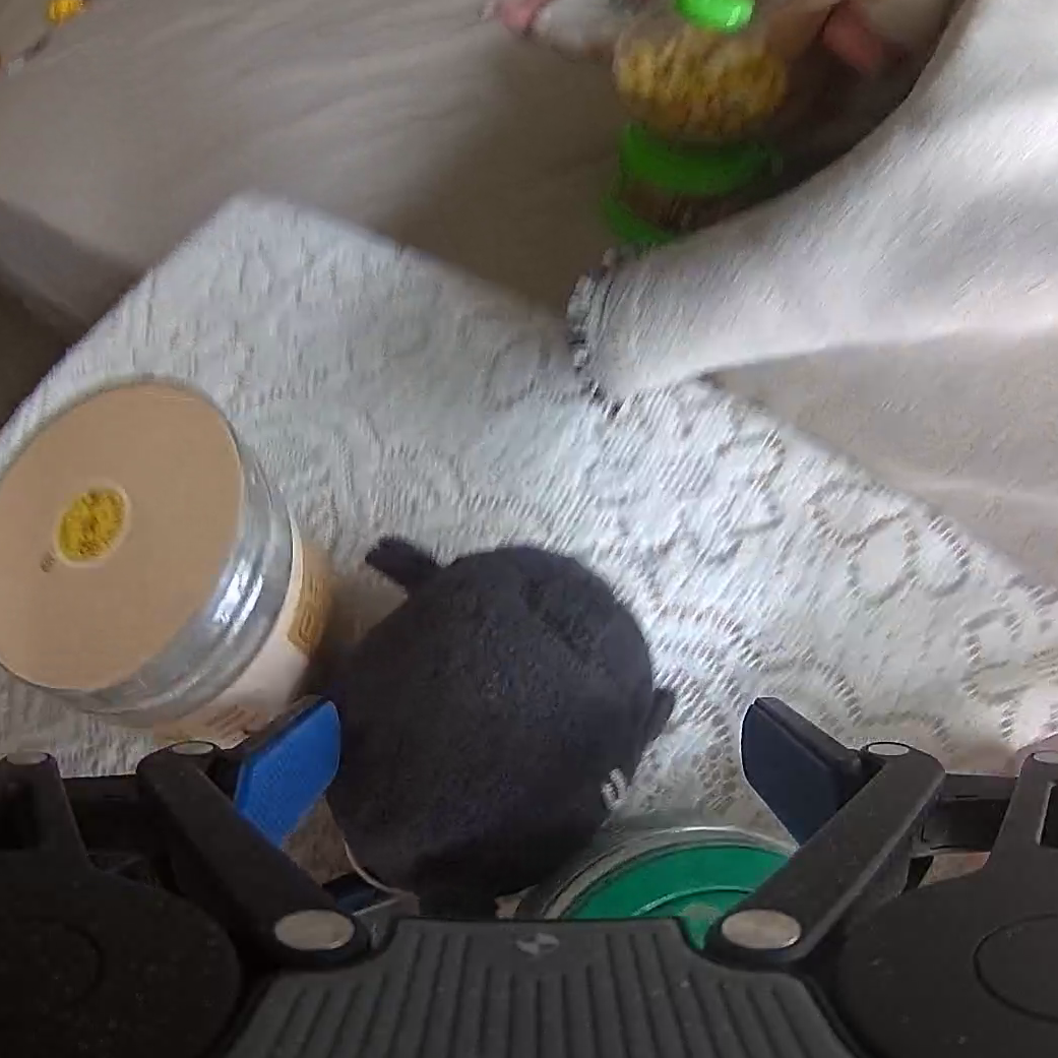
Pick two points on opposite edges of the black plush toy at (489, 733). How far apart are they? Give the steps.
Physical size ≈ 7.1 cm
Opposite edges: (329, 686), (633, 775)
Apparent size = sqrt((633 - 329)^2 + (775 - 686)^2) = 317 px
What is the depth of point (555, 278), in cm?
38.7
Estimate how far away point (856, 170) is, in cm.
15.1
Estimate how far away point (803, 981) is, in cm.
5.1
